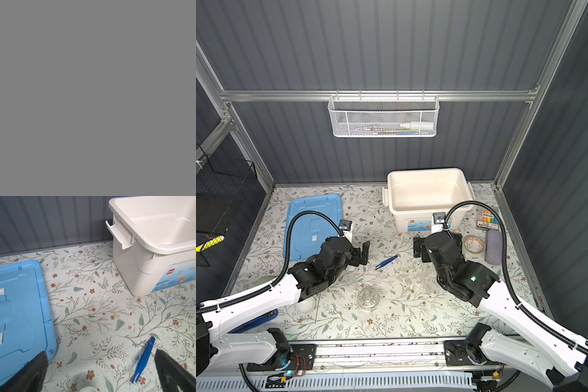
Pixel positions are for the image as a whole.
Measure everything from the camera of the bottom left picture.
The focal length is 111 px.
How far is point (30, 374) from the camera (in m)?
0.07
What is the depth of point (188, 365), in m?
0.24
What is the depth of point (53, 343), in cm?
25.1
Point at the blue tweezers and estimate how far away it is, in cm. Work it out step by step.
Position in the image: (144, 359)
Endpoints: (132, 383), (155, 338)
Apparent size = sqrt((155 - 132)**2 + (383 - 338)**2) = 51 px
True size ~ 10.4 cm
Depth = focal length * true size / apparent size = 111 * 10.4 / 51 = 22.6 cm
